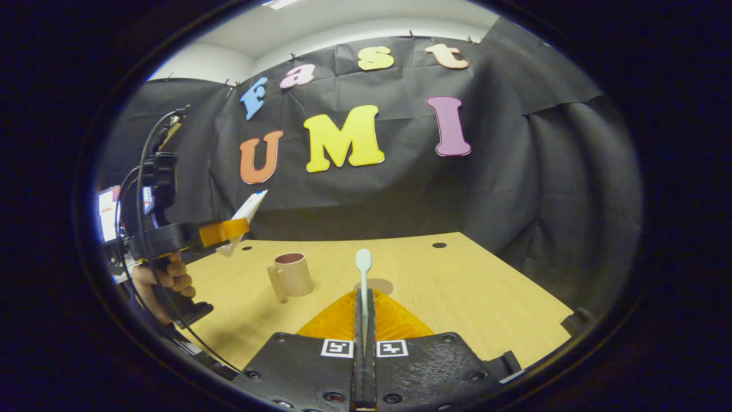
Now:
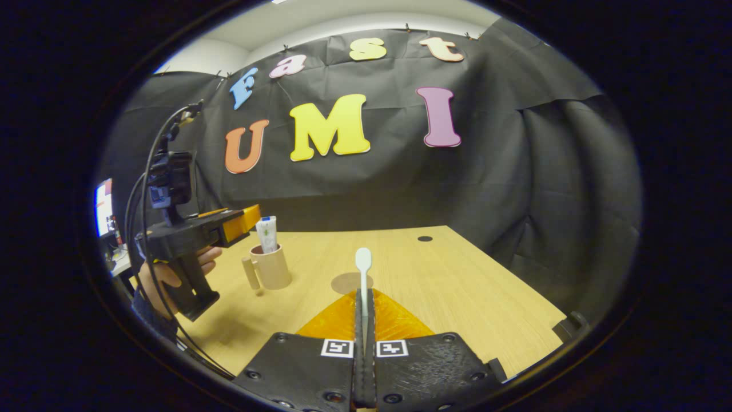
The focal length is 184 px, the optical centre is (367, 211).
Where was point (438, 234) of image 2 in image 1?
[452, 241]
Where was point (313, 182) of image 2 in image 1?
[330, 192]
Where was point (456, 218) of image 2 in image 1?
[468, 224]
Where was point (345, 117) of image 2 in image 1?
[358, 128]
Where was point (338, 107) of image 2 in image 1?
[352, 119]
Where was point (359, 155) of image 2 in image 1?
[374, 165]
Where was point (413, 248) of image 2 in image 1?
[428, 254]
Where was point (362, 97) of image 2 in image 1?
[374, 108]
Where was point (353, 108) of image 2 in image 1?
[366, 119]
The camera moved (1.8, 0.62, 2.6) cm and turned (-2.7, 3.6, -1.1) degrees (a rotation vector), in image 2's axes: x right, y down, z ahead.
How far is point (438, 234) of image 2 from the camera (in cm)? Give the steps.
Same point in image 1: (452, 241)
Lens distortion: too large to triangulate
Depth by eye ≈ 63.5 cm
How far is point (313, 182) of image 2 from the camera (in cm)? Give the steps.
Same point in image 1: (330, 192)
Lens distortion: small
Without the rotation = (330, 192) rotated by (2.7, -3.6, 1.1) degrees = (318, 182)
Shift in x = 318 - 313 = 5 px, too small to triangulate
Depth by eye ≈ 74.0 cm
